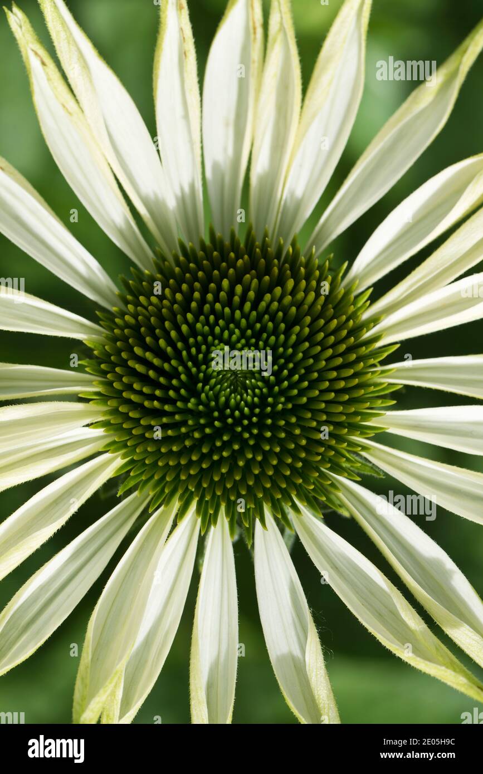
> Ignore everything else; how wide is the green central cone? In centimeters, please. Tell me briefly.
About 3.5 centimetres.
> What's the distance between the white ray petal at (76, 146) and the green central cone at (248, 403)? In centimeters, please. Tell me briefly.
About 3.4 centimetres.
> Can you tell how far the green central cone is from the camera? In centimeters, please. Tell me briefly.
Approximately 10.8 centimetres.
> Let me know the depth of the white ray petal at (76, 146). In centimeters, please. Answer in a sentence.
The depth is 10.3 centimetres.
